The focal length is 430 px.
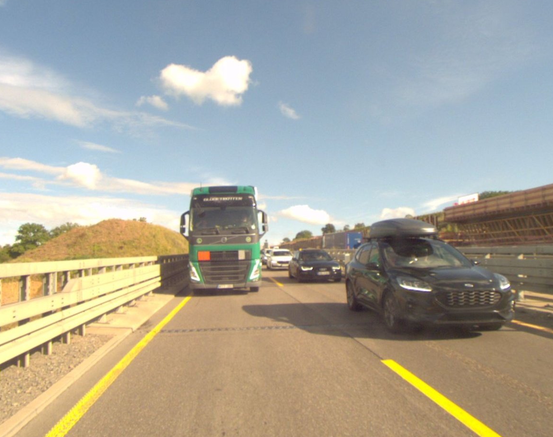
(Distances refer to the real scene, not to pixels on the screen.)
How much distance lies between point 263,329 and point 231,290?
18.1ft

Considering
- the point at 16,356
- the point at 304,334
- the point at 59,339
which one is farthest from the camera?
the point at 304,334

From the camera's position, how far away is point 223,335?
321 inches

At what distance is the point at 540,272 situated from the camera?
9.75m

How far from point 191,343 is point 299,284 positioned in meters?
12.1

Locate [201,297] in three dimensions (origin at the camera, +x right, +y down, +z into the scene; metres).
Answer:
(-2.67, 2.75, 14.61)

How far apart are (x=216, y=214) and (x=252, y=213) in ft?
4.11

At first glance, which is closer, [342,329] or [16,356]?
[16,356]

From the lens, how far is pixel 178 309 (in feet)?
38.6

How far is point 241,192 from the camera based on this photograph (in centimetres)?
1572

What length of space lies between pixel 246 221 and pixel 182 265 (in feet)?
24.1

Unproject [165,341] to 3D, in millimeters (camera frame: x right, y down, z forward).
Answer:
(-2056, 2232, 7583)

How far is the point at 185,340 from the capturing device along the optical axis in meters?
7.61

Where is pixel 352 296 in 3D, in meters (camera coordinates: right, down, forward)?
(1.61, 1.74, 9.57)

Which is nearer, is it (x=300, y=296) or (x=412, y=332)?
(x=412, y=332)

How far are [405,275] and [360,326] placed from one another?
5.01 ft

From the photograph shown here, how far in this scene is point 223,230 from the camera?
52.2 ft

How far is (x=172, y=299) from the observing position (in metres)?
13.9

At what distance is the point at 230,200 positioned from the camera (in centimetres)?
1433

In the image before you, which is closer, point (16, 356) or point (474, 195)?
point (16, 356)

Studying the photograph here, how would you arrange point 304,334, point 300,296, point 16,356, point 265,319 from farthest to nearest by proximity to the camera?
point 300,296
point 265,319
point 304,334
point 16,356

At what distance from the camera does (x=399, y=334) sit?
24.2 feet

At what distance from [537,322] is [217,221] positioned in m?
10.5
